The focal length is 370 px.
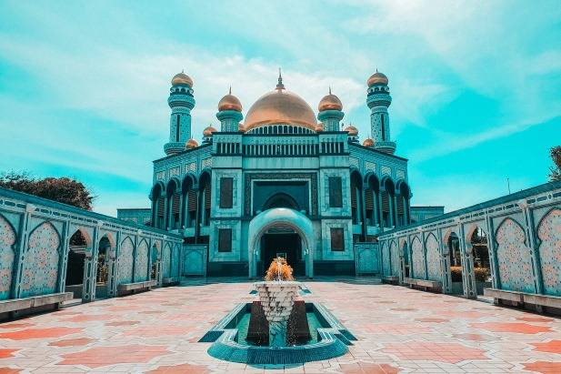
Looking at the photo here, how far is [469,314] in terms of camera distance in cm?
945

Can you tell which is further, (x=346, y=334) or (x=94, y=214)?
(x=94, y=214)

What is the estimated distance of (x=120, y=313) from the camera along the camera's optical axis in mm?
10047

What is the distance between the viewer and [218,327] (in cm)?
718

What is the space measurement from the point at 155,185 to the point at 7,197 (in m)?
29.1

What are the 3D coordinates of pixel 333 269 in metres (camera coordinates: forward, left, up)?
(27.75, -4.00, -6.27)

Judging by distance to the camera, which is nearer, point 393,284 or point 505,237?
point 505,237

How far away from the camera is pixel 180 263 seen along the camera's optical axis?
80.4 feet

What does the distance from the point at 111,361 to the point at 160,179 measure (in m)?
34.0

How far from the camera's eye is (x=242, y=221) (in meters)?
29.0

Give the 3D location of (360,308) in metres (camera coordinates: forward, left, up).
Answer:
(10.46, -2.29, -3.48)

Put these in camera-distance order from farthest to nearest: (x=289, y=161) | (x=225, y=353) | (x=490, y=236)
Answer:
1. (x=289, y=161)
2. (x=490, y=236)
3. (x=225, y=353)

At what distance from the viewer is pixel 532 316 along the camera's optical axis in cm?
912

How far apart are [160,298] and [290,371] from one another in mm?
10791

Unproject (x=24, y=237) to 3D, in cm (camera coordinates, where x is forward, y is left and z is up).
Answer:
(988, 692, -137)

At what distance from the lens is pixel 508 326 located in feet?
25.5

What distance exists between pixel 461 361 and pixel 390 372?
121cm

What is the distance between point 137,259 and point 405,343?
46.4ft

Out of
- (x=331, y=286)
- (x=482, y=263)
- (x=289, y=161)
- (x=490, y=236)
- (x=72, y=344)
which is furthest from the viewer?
(x=289, y=161)

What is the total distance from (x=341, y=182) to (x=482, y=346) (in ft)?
78.0

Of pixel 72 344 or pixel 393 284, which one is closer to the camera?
pixel 72 344

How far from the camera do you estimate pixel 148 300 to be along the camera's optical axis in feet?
43.4

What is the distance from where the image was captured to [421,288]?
17.0m
